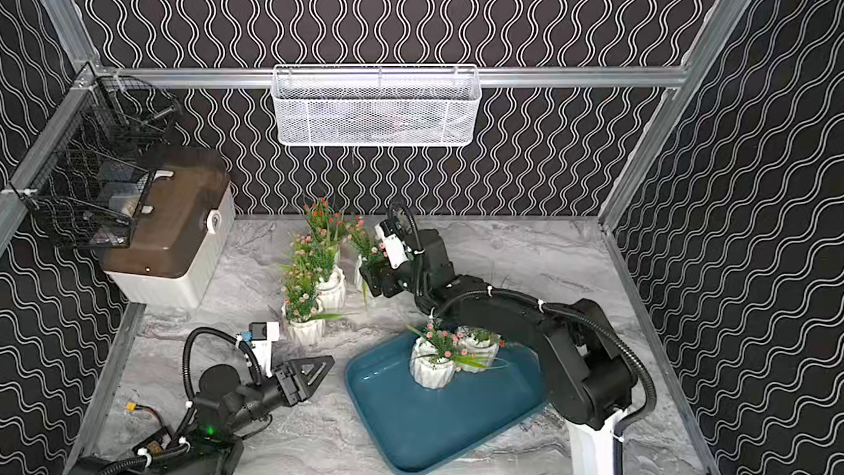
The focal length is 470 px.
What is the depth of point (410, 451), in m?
0.866
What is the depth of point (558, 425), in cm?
88.9
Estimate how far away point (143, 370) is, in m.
0.969
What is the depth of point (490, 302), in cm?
68.2
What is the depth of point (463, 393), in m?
0.933
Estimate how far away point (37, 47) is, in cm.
81.1
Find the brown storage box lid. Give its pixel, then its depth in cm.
(194, 180), 101.1 cm
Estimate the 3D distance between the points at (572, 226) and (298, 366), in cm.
84.4
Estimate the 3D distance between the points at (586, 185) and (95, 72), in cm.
113.9
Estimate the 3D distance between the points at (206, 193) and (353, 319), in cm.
42.3
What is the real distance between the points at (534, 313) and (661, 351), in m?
0.641
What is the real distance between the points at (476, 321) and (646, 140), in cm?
70.3
